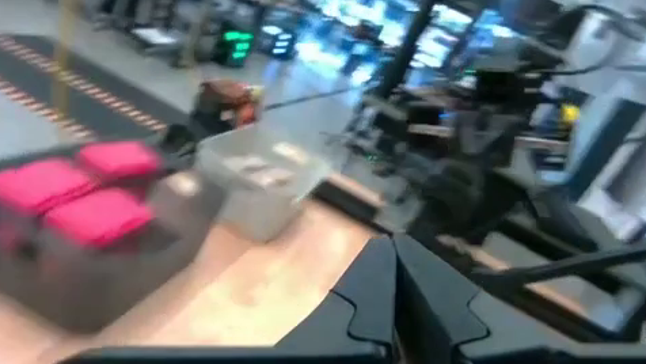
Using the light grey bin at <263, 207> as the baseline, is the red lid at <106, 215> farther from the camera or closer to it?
closer
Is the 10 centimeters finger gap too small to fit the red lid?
nope
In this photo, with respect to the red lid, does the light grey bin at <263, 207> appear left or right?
right
